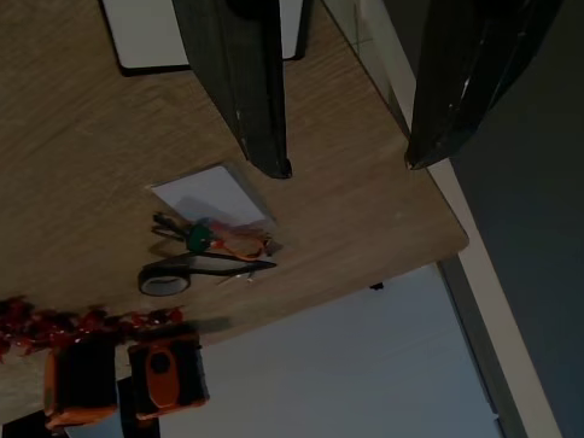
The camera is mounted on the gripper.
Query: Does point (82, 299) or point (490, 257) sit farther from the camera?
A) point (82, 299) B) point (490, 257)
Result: B
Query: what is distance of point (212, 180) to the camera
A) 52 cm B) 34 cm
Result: B
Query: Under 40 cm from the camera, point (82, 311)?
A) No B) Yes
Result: A
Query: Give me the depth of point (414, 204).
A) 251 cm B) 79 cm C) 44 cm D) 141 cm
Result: C
